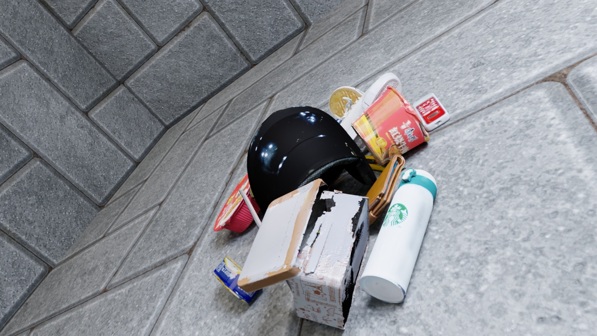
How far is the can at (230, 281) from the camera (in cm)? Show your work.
Edge pixels: (219, 264), (256, 298)
True span across the line of sight ≈ 10.5 cm
Span in pixels = √((256 - 219)² + (298 - 264)²) = 50 px
Focal length ≈ 430 px
Distance = focal length × true span / span in pixels = 430 × 10.5 / 50 = 90.3 cm
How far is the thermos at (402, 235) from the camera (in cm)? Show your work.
Edge pixels: (428, 172), (377, 298)
True span across the line of sight ≈ 21.2 cm
Span in pixels = √((428 - 377)² + (298 - 172)²) = 136 px
Distance = focal length × true span / span in pixels = 430 × 21.2 / 136 = 67.0 cm
